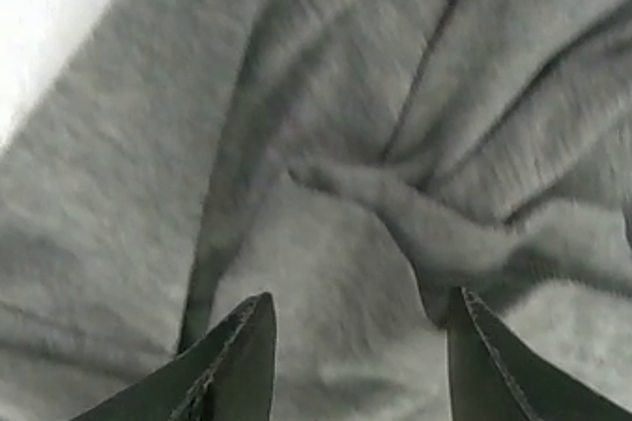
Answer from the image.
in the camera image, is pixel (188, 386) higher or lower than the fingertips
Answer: lower
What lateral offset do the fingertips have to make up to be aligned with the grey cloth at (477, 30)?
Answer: 0.026 meters right
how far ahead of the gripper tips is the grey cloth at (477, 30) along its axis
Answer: 0.054 meters
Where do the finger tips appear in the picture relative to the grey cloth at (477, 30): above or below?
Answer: below
